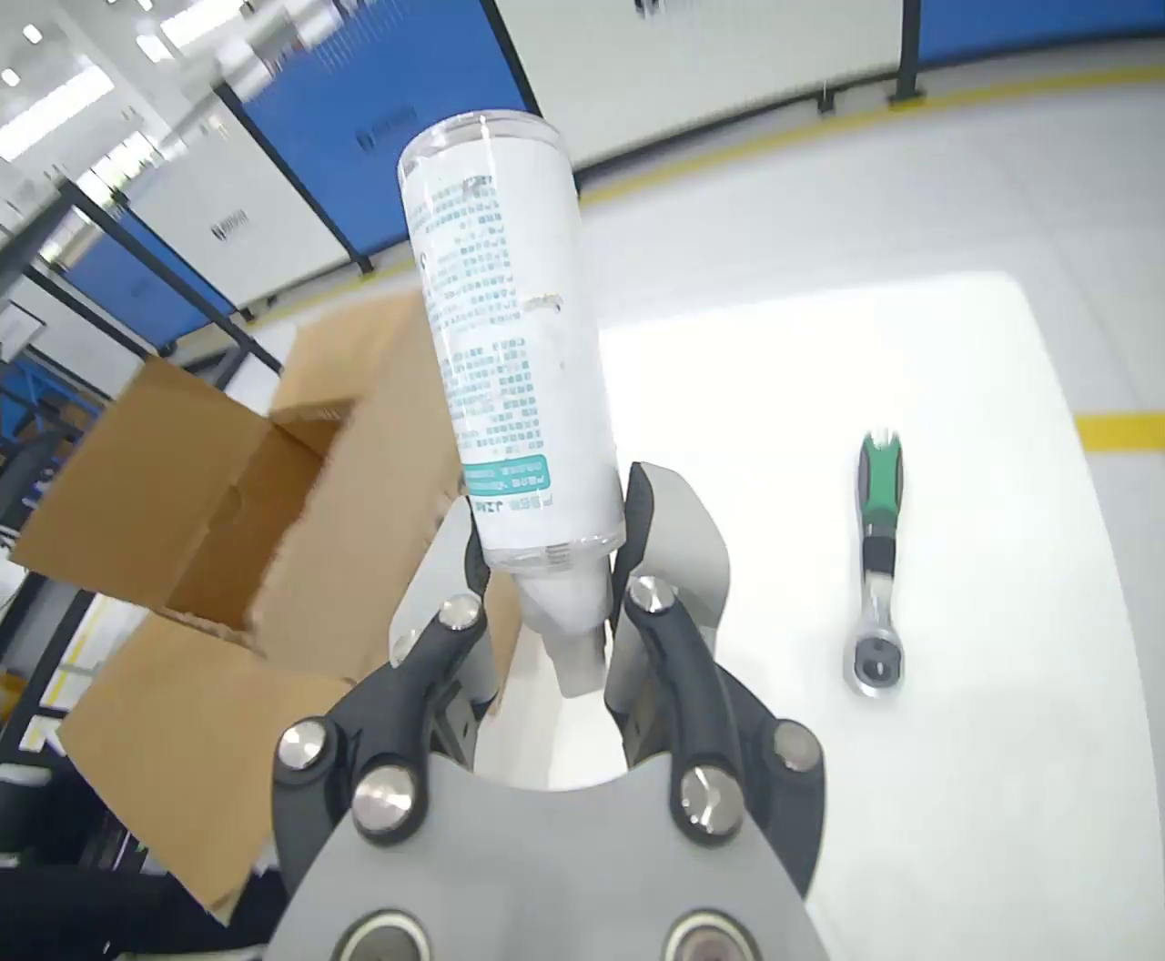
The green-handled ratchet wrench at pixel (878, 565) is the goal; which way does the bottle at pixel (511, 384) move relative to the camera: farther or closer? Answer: farther
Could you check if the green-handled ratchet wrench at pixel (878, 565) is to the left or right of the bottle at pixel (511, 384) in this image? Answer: right
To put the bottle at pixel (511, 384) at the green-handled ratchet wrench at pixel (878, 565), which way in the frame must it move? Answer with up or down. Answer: down
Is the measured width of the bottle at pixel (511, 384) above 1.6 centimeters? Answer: yes
